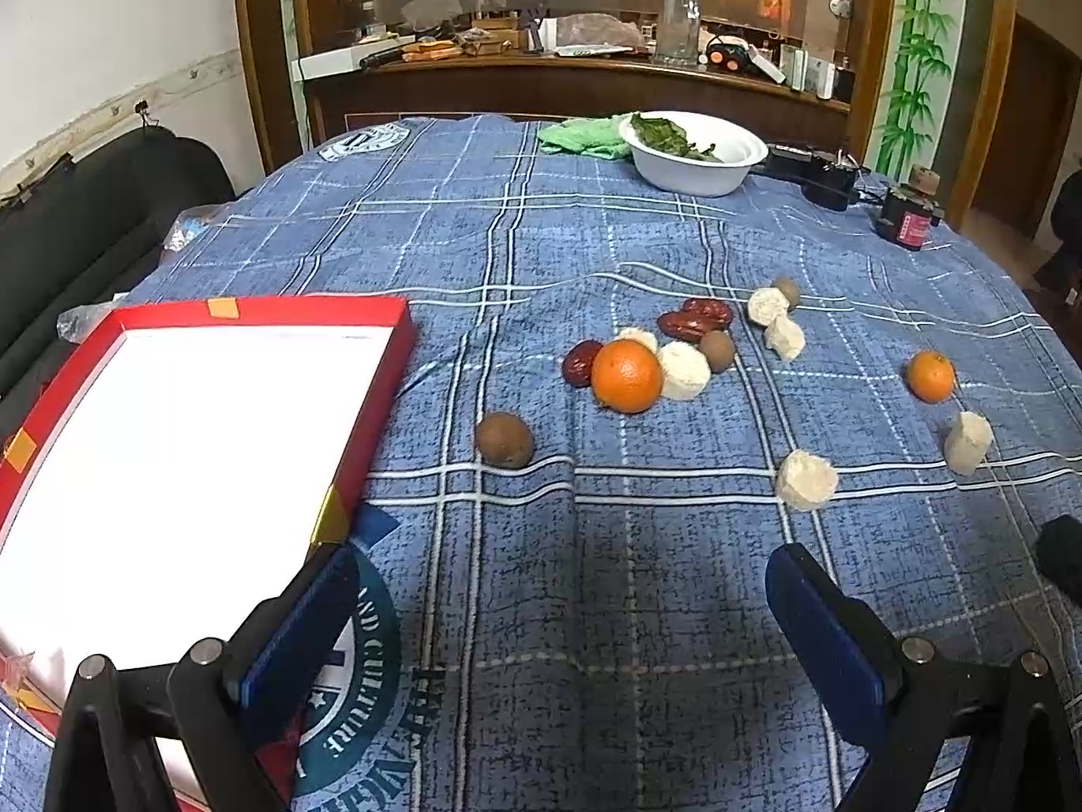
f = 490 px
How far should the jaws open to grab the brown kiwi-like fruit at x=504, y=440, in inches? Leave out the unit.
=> 1
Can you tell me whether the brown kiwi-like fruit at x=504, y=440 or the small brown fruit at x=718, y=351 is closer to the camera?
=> brown kiwi-like fruit
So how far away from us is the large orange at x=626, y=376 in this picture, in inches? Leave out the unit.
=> 8
